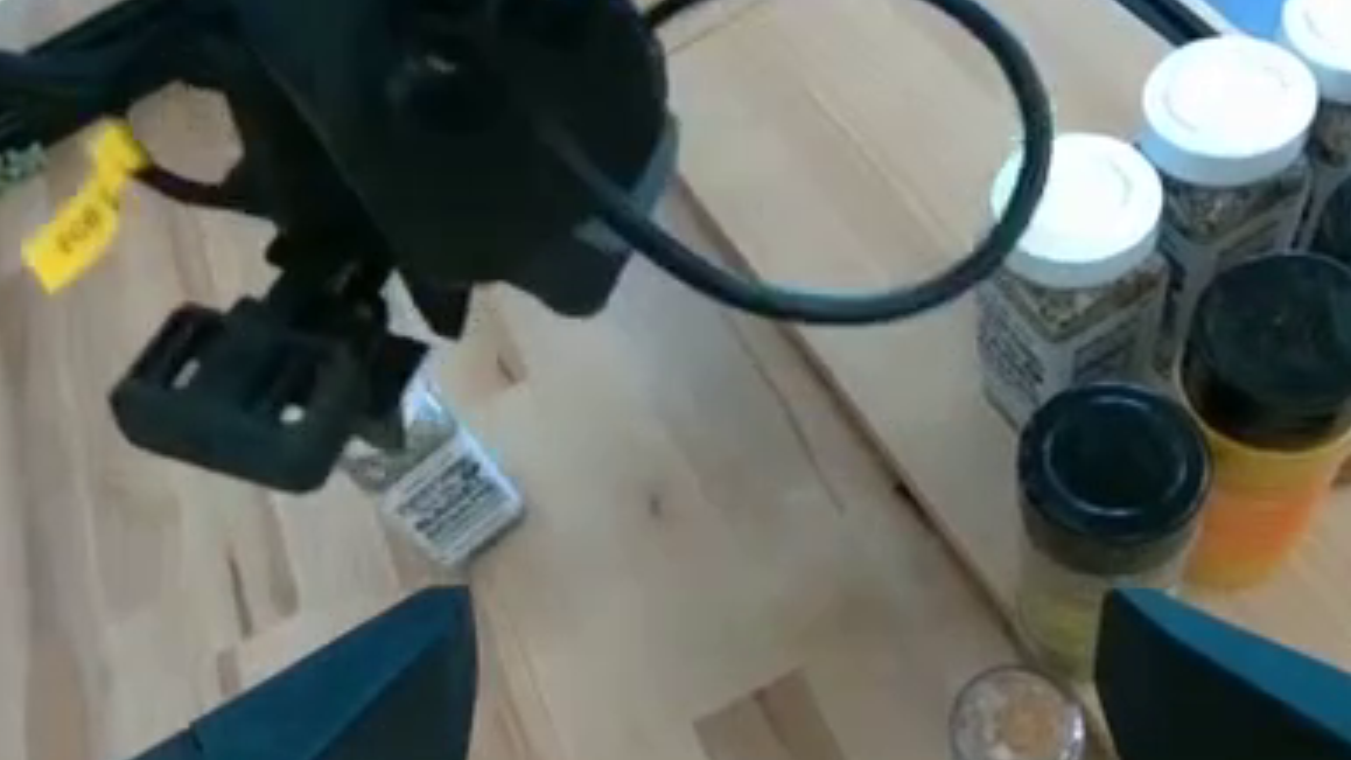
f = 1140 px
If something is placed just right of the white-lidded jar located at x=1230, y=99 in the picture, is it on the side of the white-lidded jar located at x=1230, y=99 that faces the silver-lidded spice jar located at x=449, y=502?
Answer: no
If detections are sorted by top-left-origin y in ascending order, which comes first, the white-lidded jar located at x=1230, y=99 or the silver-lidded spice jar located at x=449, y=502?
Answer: the white-lidded jar
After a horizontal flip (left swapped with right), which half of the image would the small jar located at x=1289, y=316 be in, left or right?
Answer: left
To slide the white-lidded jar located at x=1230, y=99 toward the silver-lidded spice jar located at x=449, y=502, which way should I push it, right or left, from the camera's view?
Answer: left
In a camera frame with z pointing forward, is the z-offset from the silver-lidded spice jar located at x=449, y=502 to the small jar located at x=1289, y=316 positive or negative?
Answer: negative
